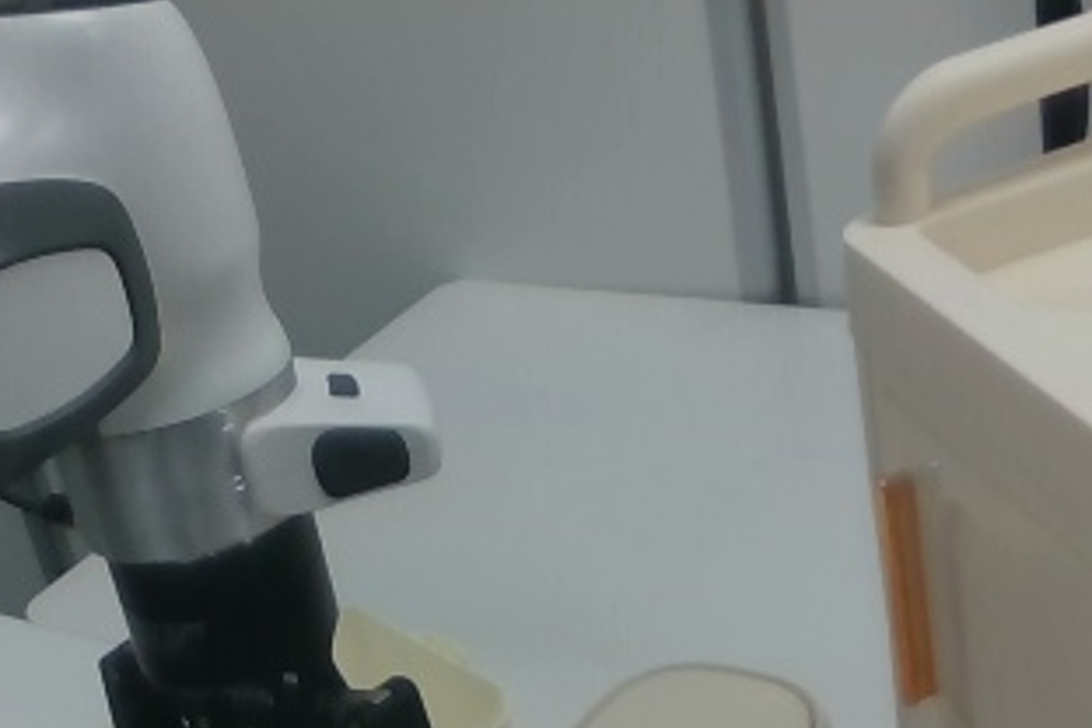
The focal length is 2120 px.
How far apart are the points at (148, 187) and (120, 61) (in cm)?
3.8
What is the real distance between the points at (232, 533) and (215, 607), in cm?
3.0
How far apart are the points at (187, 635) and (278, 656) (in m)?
0.03
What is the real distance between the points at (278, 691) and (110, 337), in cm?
16.3
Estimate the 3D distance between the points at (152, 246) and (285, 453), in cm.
8.3
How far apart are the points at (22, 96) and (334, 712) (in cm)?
23.7
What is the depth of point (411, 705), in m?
0.74
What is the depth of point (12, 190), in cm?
62.4
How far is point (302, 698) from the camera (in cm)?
74.9
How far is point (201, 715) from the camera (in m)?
0.78
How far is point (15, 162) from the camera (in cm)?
62.8
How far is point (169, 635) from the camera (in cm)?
73.5
